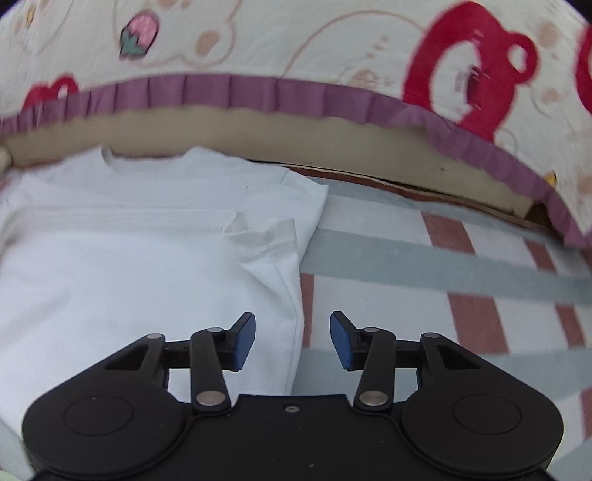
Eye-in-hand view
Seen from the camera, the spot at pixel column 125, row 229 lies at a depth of 0.251 m.
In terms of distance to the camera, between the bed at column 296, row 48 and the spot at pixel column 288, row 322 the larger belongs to the bed at column 296, row 48.
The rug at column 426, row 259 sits 0.277 m from the camera.
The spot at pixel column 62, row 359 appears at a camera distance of 0.154 m.
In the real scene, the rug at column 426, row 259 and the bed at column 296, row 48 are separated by 0.277 m, point to point.
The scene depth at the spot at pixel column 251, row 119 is 0.324 m.
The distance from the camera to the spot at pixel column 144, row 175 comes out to 0.333 m.
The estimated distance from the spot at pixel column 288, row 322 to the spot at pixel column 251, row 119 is 0.267 m.
